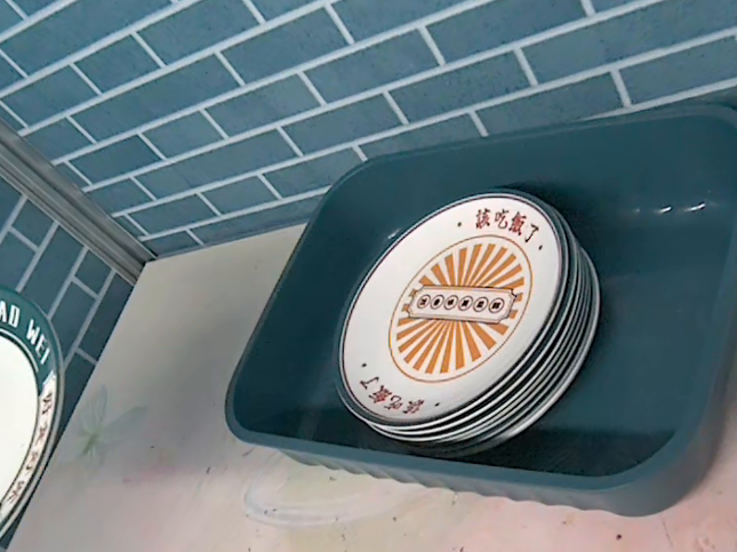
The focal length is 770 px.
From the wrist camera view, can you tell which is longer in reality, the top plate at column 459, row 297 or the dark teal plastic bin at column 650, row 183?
The dark teal plastic bin
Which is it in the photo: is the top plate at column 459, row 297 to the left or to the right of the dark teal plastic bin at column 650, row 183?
Left
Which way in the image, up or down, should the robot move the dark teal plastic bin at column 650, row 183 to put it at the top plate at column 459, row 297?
Down
